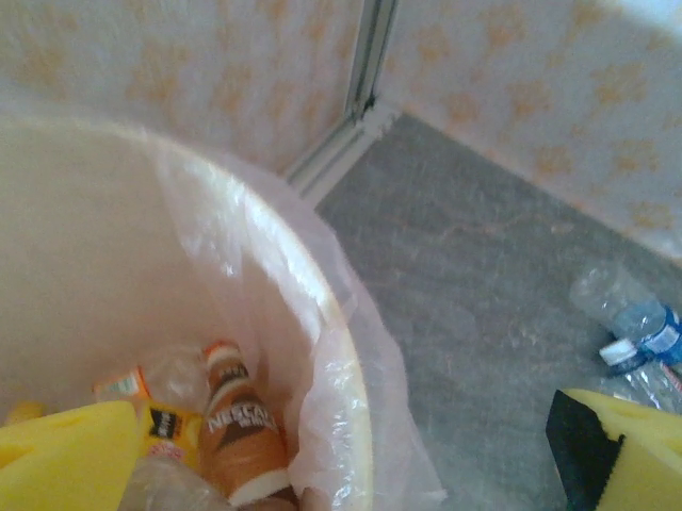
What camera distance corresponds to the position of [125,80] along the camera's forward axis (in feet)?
0.935

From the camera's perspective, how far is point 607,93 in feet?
1.524

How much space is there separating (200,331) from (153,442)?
91mm

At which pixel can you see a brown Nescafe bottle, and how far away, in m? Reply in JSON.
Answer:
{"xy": [243, 430], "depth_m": 0.233}

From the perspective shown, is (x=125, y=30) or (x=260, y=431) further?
(x=125, y=30)

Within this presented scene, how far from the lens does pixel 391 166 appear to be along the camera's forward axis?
573 millimetres

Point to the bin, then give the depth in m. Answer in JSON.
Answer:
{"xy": [343, 362], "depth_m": 0.150}

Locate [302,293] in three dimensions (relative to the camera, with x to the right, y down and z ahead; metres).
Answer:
(-0.014, 0.015, 0.169)

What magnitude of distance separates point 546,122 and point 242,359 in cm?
47.5

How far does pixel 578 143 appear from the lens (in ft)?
1.724

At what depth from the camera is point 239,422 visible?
23.8cm

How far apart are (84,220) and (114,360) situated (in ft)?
0.550

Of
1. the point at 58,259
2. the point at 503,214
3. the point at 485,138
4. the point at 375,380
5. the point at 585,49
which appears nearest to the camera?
the point at 375,380

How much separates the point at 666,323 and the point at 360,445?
45.5cm

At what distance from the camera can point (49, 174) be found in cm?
18.7

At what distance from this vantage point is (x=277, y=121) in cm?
50.5

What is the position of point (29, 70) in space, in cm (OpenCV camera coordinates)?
(-16.9, -10.2, 22.8)

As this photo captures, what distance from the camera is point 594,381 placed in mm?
468

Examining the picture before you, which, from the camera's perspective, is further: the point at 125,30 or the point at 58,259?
the point at 125,30
